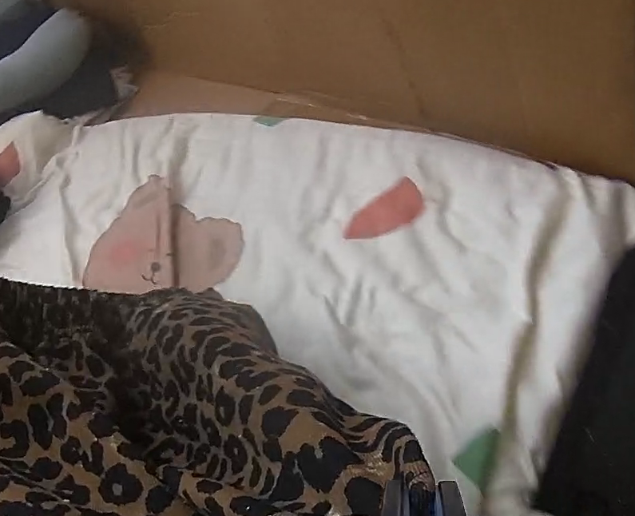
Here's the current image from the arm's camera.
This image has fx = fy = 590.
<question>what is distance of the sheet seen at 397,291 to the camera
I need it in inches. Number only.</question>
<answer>18.0</answer>
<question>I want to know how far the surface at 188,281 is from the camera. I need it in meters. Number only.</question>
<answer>0.542</answer>
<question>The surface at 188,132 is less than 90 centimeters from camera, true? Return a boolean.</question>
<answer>true</answer>
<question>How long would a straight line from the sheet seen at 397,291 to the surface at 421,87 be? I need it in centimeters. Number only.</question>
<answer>21.4</answer>
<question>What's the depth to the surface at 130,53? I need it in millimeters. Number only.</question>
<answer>916</answer>
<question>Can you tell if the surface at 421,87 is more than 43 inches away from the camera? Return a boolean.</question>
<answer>false</answer>
